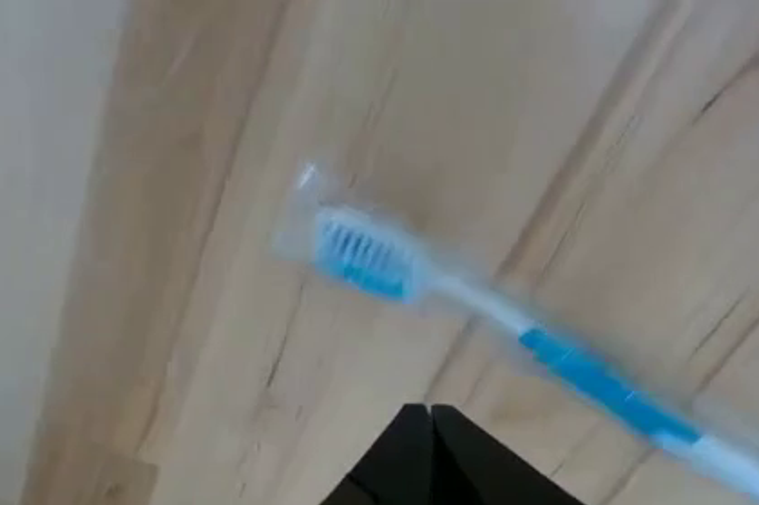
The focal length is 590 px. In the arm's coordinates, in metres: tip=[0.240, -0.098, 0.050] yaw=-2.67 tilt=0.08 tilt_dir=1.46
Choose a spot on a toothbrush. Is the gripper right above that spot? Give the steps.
Toothbrush: pixel (366, 254)
Where the gripper would land: (421, 301)
Offset right in the picture ≈ -0.014 m
Offset up in the picture ≈ 0.016 m
Picture right, in the arm's axes = (cos(yaw), sin(yaw)) = (cos(-2.67), sin(-2.67)) = (-0.891, -0.454)
Picture up, in the arm's axes = (-sin(yaw), cos(yaw)) = (0.454, -0.891)
Move = offset right × picture right + offset up × picture up = -0.014 × (-0.891, -0.454) + 0.016 × (0.454, -0.891) = (0.020, -0.008) m
Target = tip + move = (0.240, -0.098) + (0.020, -0.008) = (0.260, -0.106) m
Length of the move = √(0.020² + (-0.008)²) = 0.022 m
Lined up (within 0.02 m)? 0.022 ≥ 0.02, so no
